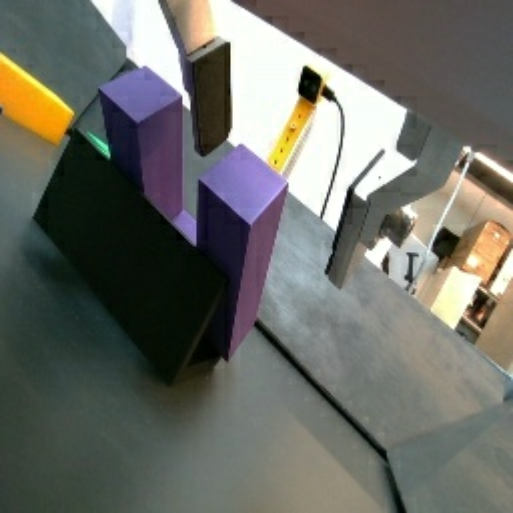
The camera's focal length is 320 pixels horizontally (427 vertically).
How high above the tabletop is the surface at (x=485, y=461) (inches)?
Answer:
2.4
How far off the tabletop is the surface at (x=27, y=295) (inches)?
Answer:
0.0
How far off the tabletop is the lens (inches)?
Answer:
2.7
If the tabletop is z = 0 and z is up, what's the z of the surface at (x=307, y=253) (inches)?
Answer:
3.8
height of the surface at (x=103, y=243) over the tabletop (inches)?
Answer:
0.8
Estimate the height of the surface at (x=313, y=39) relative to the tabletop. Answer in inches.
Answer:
4.2
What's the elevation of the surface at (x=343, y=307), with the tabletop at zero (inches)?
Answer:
3.0
